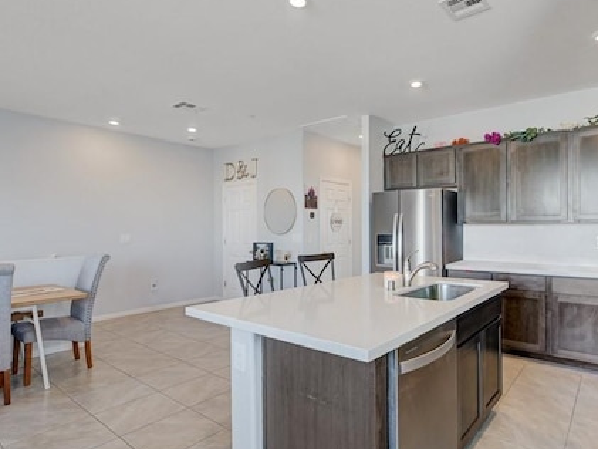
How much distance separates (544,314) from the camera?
3.24m

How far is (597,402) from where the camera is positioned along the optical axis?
8.32ft

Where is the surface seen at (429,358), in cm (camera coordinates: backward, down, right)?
(-156, 57, 56)

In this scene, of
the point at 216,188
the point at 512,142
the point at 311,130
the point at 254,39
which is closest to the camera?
the point at 254,39

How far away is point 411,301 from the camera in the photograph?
1978 mm

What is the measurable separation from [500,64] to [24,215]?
5.61 metres

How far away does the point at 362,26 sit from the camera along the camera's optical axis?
262 centimetres

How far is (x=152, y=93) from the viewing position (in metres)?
4.24

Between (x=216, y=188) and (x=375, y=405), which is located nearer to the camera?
(x=375, y=405)

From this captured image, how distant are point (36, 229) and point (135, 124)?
1.79 metres

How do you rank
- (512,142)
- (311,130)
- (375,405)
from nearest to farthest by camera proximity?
(375,405) → (512,142) → (311,130)

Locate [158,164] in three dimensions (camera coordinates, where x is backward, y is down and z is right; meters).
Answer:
(-6.46, -0.95, -2.15)

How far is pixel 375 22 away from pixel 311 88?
1.38m

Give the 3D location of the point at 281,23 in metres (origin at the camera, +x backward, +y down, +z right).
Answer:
(-2.66, -1.37, -0.10)

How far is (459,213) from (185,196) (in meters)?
4.55

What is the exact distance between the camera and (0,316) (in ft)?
10.3

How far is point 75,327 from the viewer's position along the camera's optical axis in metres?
3.82

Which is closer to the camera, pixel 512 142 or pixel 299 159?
pixel 512 142

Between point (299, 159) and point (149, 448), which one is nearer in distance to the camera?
point (149, 448)

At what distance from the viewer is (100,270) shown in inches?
153

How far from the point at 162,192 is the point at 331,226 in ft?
9.02

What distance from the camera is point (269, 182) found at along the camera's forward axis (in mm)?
6216

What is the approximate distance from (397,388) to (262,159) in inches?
208
